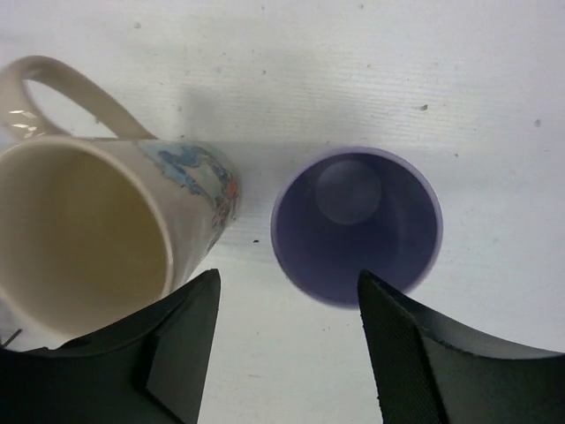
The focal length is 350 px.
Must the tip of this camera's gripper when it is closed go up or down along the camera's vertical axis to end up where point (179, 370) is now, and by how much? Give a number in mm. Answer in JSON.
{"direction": "down", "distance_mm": 23}

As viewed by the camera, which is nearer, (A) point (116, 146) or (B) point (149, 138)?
(A) point (116, 146)

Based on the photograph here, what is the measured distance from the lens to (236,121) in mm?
253

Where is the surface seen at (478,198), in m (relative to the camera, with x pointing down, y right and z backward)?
(-0.014, 0.135, -0.246)

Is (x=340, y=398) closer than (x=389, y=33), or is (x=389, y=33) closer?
(x=389, y=33)

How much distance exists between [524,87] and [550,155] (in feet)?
0.163

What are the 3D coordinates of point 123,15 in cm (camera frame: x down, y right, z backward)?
(-14.3, -11.8, -24.3)

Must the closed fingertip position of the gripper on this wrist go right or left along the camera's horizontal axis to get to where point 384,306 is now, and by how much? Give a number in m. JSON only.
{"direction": "right", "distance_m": 0.030}

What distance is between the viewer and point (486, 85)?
22.6 centimetres

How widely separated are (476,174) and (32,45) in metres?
0.338

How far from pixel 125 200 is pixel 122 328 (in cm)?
17.2

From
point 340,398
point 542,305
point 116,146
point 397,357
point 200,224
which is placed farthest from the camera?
point 340,398

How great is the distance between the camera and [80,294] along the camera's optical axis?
17.5 cm

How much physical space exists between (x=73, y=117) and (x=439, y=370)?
11.89 inches

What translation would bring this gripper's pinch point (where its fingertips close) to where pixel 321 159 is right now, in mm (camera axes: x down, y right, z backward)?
(-44, 16, -6)

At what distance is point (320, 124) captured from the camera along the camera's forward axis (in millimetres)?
246

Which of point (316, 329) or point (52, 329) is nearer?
point (52, 329)

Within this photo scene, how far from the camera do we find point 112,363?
0.058 m

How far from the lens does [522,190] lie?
0.790ft

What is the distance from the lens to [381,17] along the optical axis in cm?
22.3

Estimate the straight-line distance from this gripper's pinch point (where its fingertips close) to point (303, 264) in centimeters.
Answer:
3.7

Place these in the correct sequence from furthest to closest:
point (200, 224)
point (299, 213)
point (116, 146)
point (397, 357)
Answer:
point (299, 213) → point (200, 224) → point (116, 146) → point (397, 357)

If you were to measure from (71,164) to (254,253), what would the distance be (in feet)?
0.490

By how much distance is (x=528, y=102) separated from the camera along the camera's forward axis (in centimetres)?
22.6

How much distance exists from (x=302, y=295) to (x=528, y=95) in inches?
8.40

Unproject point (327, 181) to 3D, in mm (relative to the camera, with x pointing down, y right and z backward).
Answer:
(-26, 28, -254)

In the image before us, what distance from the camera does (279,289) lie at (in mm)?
286
